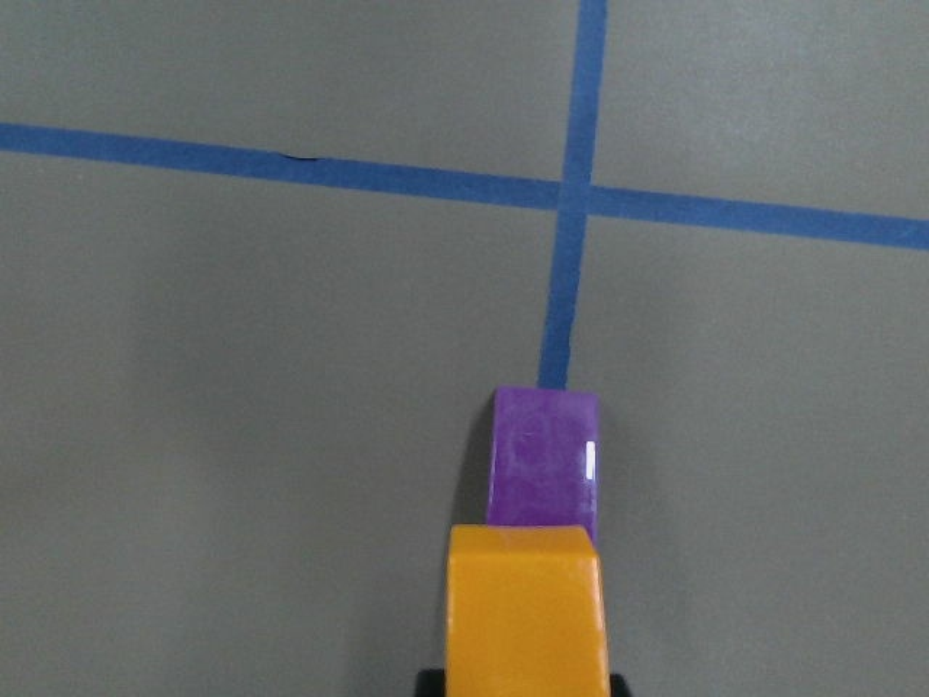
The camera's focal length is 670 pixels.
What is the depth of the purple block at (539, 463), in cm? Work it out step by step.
True span: about 3.1 cm
Opposite edges: (490, 460), (598, 467)
Span in pixels = sqrt((598 - 490)^2 + (467 - 460)^2) = 108 px
Distance = focal length * true span / span in pixels = 670 * 3.1 / 108 = 19.2 cm
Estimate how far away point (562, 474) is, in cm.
19.3
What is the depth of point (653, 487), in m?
0.222
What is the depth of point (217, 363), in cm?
23.2
